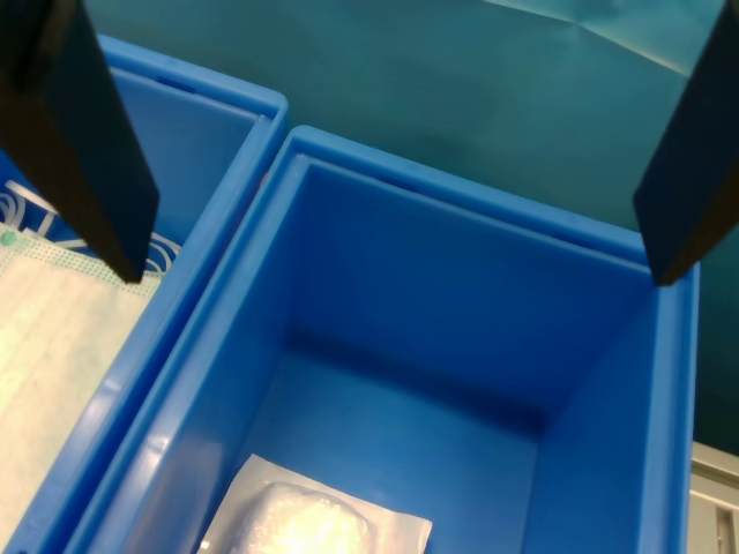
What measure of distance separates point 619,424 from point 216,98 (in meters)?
0.19

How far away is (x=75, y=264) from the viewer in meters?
0.37

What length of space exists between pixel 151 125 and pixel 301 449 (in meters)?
0.16

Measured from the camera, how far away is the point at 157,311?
0.22m

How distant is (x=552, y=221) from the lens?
10.27 inches

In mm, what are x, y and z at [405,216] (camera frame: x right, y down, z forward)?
(13, -23, 280)

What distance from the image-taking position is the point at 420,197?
0.27 m

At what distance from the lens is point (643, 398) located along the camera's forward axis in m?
0.24

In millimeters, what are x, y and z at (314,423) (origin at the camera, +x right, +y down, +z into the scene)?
(-28, 71, 342)

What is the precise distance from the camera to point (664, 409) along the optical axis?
23.0 cm

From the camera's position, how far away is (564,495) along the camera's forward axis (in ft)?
0.94

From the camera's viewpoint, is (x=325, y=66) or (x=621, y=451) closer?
(x=621, y=451)

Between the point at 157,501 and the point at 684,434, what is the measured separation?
0.16m

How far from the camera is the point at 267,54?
39.0 centimetres

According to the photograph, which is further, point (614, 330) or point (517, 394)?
point (517, 394)

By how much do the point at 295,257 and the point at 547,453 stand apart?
0.15m

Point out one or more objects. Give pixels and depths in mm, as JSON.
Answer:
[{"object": "white packet", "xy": [313, 521], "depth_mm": 272}, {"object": "end bin", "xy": [485, 347], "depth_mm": 329}]

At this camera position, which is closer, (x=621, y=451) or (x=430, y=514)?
(x=621, y=451)
